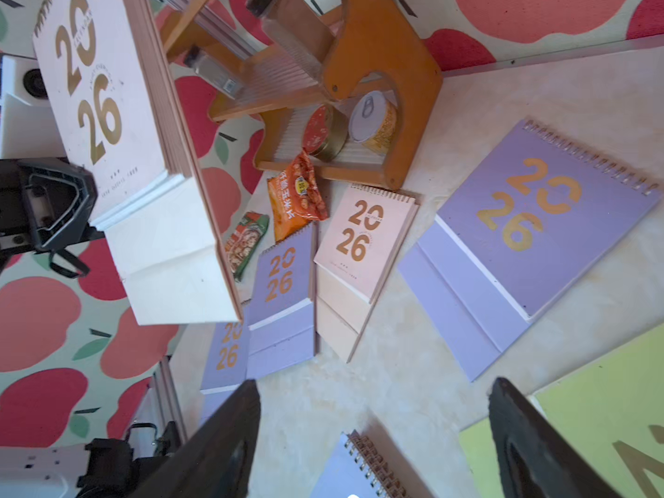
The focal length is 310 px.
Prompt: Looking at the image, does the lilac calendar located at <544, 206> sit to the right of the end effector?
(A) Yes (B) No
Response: (A)

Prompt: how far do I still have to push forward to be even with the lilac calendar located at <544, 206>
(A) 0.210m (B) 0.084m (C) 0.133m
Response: (A)

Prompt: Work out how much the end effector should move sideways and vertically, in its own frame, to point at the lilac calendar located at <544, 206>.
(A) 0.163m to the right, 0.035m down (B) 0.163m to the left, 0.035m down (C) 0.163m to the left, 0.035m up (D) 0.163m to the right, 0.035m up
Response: (A)

